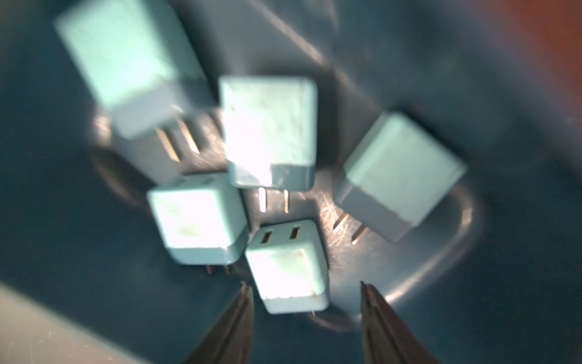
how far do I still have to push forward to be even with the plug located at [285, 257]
The remaining forward travel before the fingers are even with the plug located at [285, 257] is 0.8 inches.
